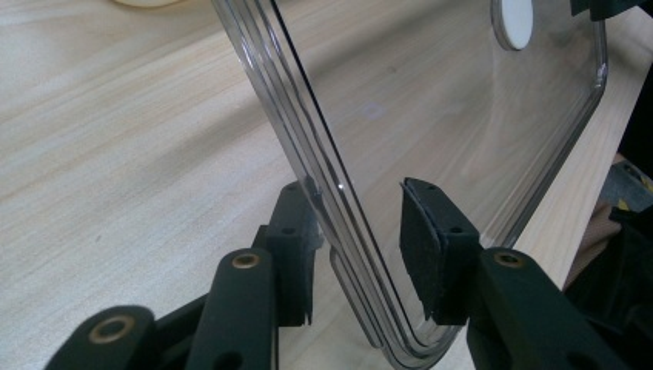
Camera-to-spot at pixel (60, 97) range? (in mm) 137
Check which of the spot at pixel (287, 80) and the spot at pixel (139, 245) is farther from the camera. spot at pixel (139, 245)
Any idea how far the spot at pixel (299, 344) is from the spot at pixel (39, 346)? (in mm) 84
